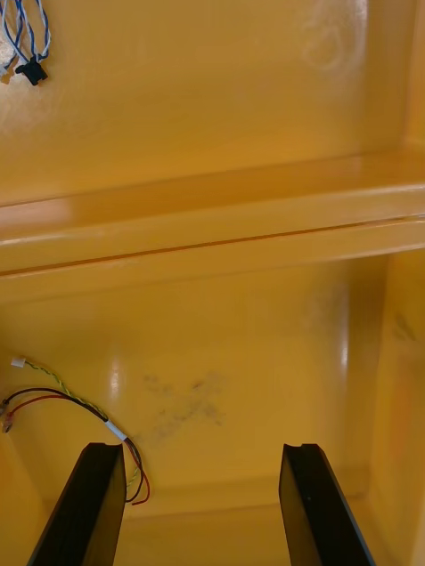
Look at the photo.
In this picture, how far from the camera is pixel (44, 364)? I need it in millimetres.
~251 mm
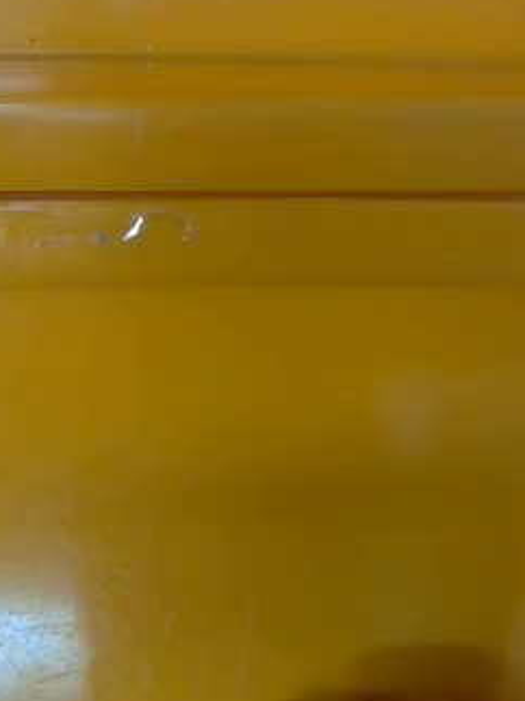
In this picture, how far from the camera is pixel (142, 495)? I need it in millimetres.
~231 mm
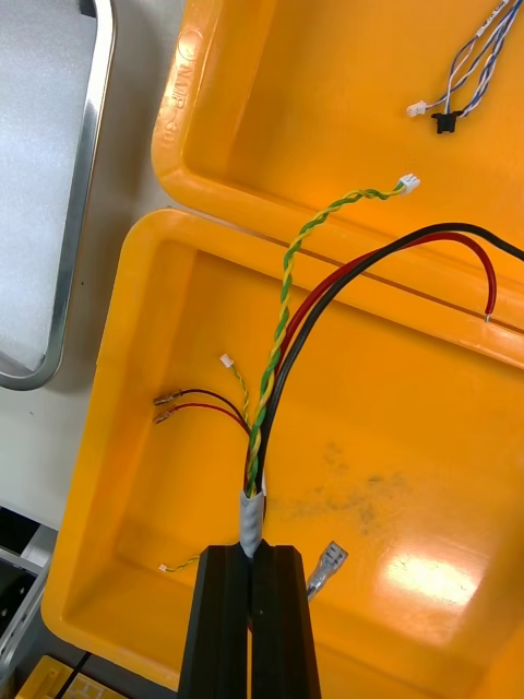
In this picture, how far from the camera is pixel (507, 635)? I need it in millimetres.
~310 mm
